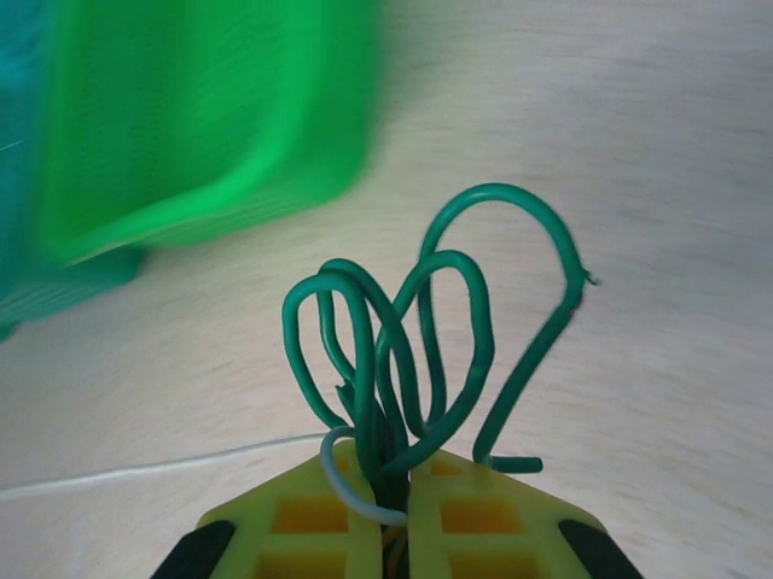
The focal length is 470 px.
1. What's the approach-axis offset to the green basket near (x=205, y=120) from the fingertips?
34.7 cm.
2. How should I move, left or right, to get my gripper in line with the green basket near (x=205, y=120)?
Left.
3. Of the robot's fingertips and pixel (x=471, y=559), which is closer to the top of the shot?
The robot's fingertips.
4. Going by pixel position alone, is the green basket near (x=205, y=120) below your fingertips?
No.
